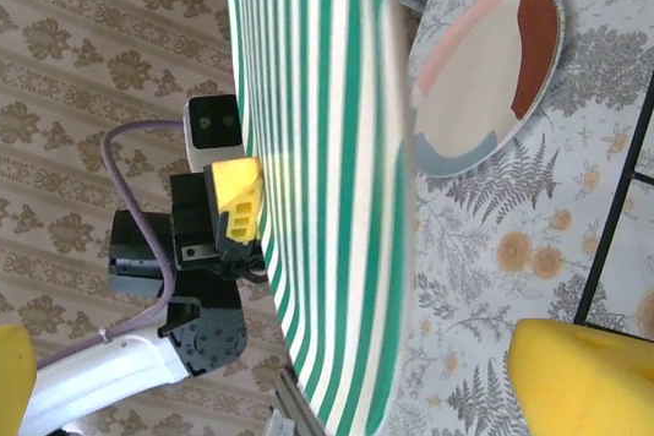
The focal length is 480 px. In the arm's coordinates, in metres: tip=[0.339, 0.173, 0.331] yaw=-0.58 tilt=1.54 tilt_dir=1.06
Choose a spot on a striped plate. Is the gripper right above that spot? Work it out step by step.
Striped plate: at (315, 21)
Spot straight below the gripper: (382, 377)
Error right in the picture ≈ 0.051 m (measured parallel to the ground, though from here the point appears left of the landing spot)
Error up in the picture ≈ 0.049 m
Picture right, in the arm's axes = (cos(yaw), sin(yaw)) = (cos(-0.58), sin(-0.58)) = (0.836, -0.548)
Picture up, in the arm's axes = (-sin(yaw), cos(yaw)) = (0.548, 0.836)
Move = error right · picture right + error up · picture up = 0.051 · (0.836, -0.548) + 0.049 · (0.548, 0.836) = (0.069, 0.013) m
Goal = tip + move = (0.339, 0.173) + (0.069, 0.013) = (0.408, 0.186) m
Length of the move = √(0.069² + 0.013²) = 0.070 m
Lined up (within 0.02 m)? 0.070 ≥ 0.02, so no
